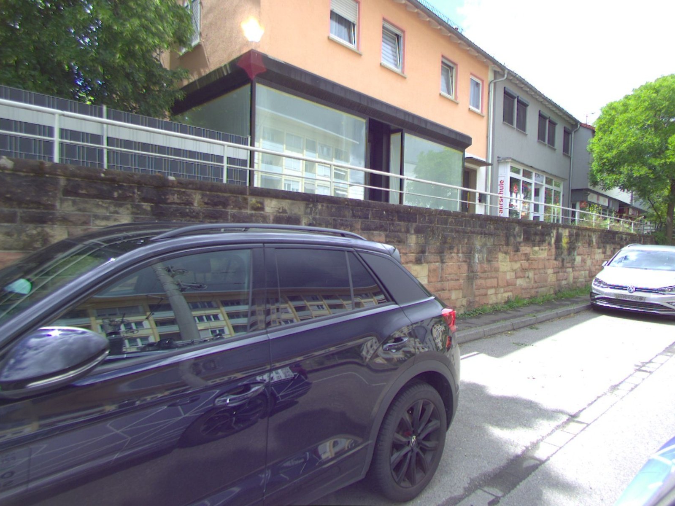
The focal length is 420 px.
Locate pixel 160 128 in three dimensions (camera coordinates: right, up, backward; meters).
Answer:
(-1.74, 1.18, -4.08)

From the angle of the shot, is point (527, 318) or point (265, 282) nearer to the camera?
point (265, 282)

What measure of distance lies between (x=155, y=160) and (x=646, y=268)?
1025 cm

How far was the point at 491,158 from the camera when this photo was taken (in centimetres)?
1638

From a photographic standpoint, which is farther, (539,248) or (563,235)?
(563,235)

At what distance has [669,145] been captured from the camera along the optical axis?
55.2 ft

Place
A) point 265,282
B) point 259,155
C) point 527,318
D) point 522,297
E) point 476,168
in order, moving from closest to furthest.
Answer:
point 265,282, point 527,318, point 259,155, point 522,297, point 476,168

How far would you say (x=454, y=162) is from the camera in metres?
13.5

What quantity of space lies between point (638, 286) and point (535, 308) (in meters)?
2.24

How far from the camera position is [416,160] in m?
11.9

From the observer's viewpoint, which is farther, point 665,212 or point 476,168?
point 665,212

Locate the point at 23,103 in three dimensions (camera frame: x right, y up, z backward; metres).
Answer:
(-2.57, 1.18, -3.36)

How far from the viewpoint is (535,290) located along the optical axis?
9.77 meters

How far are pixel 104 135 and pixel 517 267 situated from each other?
8170 millimetres

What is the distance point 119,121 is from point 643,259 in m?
12.3

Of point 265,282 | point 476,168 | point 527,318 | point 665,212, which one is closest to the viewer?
point 265,282

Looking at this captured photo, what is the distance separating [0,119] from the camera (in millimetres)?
5304

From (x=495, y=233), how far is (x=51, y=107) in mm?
7436

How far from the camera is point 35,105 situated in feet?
11.2

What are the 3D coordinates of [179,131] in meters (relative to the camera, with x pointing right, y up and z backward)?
(-1.60, 1.19, -4.22)

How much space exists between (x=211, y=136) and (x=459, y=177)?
1076 centimetres

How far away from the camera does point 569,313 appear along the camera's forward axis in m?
9.09

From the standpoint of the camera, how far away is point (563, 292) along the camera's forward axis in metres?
10.9
